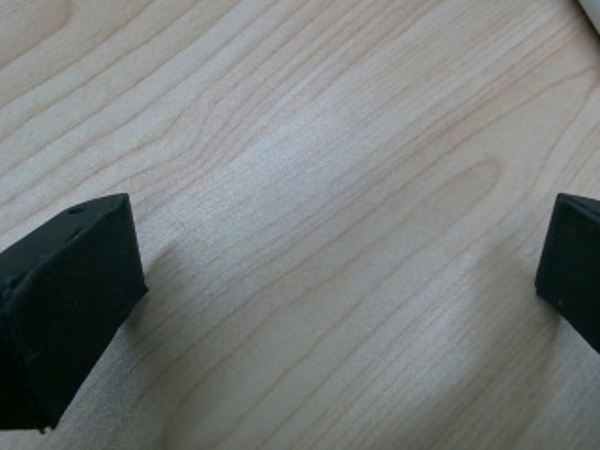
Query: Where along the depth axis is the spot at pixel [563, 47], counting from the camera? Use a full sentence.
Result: The depth of the spot at pixel [563, 47] is 12 cm.
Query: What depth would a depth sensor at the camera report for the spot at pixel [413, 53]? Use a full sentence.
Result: Looking through the camera, the spot at pixel [413, 53] is about 12 cm away.
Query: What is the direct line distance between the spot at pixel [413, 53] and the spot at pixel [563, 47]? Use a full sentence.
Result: A straight line from the spot at pixel [413, 53] to the spot at pixel [563, 47] would be 5 cm long.
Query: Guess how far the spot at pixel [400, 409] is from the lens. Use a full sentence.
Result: The camera depth at the spot at pixel [400, 409] is 9 cm.
